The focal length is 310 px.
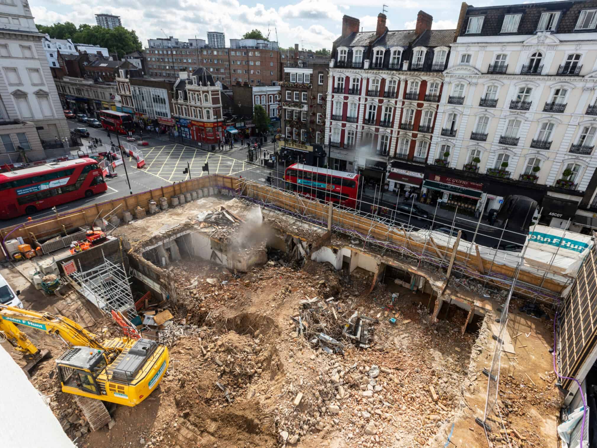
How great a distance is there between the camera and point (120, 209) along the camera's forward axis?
25108 mm

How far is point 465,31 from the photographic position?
93.4 feet

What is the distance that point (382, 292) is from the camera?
20.4 meters

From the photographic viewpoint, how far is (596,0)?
2353 cm

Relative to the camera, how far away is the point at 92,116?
7406cm

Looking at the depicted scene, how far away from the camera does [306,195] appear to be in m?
27.5

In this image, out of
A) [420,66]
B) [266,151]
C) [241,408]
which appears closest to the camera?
[241,408]

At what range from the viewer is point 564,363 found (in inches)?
505

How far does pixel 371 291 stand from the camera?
20.6 metres

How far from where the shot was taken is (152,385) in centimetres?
1258

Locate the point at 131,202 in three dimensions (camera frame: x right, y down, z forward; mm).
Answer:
(-13855, -1777, 25920)

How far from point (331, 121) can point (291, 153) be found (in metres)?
7.82

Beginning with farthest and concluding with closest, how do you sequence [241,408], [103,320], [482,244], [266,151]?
1. [266,151]
2. [482,244]
3. [103,320]
4. [241,408]

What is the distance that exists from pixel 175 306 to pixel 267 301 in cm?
646

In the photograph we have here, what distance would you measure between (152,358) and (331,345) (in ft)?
27.2

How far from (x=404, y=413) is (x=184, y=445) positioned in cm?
876

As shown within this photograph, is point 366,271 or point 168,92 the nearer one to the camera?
point 366,271

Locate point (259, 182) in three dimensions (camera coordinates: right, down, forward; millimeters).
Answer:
(-4719, -5060, 37968)

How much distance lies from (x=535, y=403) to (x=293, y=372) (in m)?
9.56

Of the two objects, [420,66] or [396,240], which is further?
[420,66]

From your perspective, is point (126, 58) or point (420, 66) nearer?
point (420, 66)

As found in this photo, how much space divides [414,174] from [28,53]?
1974 inches

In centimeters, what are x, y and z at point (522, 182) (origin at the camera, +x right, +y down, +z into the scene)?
(2079, -385, 2888)
